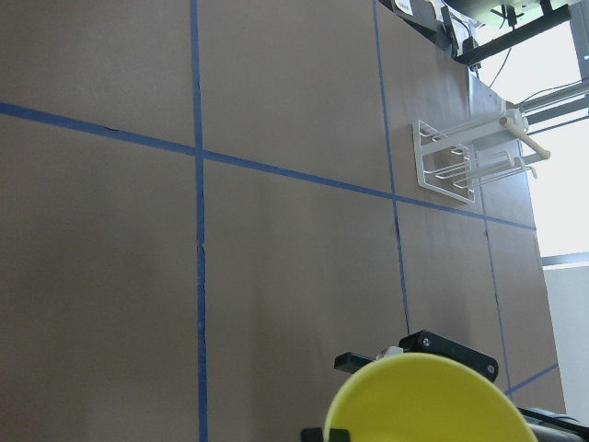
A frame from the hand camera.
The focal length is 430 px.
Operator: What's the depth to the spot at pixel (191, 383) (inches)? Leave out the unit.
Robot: 16.4
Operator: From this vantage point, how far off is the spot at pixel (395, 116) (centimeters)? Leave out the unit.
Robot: 80.0
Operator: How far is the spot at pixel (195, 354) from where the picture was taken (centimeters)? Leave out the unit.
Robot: 42.3
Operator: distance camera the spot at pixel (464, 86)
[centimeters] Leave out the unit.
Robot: 109.0
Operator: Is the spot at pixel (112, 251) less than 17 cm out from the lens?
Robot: no
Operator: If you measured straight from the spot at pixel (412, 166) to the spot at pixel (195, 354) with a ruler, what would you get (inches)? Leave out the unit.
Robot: 22.1
